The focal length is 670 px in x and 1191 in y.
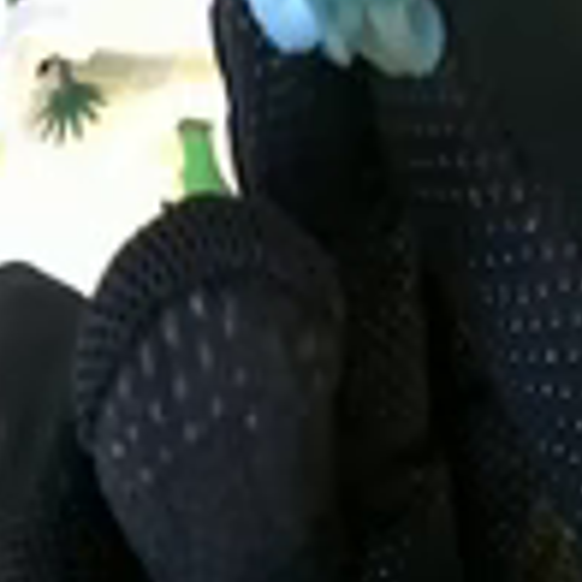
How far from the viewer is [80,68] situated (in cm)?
23.3

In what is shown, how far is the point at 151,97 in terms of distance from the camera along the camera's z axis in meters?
0.24

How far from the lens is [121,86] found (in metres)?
0.24

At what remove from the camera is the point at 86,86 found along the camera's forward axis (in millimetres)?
231
